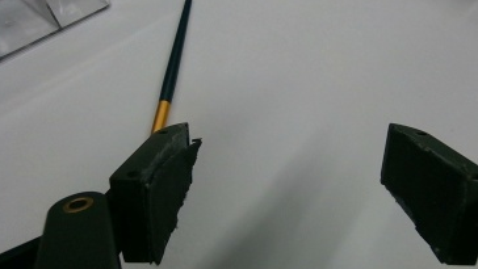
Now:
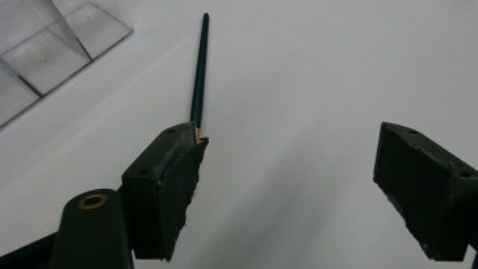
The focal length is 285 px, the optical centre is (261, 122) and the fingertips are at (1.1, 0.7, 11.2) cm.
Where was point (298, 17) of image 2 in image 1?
[284, 8]
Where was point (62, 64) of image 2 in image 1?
[26, 30]
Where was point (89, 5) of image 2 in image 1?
out of view
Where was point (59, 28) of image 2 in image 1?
out of view
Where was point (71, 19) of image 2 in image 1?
out of view
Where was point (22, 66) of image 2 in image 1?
out of view
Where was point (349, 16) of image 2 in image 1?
[337, 12]
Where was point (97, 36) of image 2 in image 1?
[71, 6]
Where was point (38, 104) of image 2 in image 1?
out of view
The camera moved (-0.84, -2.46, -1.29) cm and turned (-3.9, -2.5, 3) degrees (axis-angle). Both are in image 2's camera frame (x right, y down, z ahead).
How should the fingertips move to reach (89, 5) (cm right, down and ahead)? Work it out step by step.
In image 1: out of view, so can't triangulate
Estimated depth ≈ 18.8 cm
Right of the camera = (x - centre x) · depth / focal length = (89 - 261) · 18.8 / 285 = -11.3 cm
Down from the camera = (y - centre y) · depth / focal length = (5 - 122) · 18.8 / 285 = -7.7 cm
From the fingertips = (right, down, depth) - fingertips = (-11.3, -7.7, 18.8) - (1.1, 0.7, 11.2) = (-12.4, -8.4, 7.6) cm
Between the fingers? no
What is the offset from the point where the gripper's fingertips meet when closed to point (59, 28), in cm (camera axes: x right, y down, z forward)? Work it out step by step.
In image 1: out of view, so can't triangulate
Estimated depth ≈ 18.0 cm
Right of the camera ≈ -12.9 cm
Down from the camera ≈ -6.1 cm
From the fingertips = (right, down, depth) - fingertips = (-12.9, -6.1, 18.0) - (1.1, 0.7, 11.2) = (-14.0, -6.8, 6.8) cm
Between the fingers? no
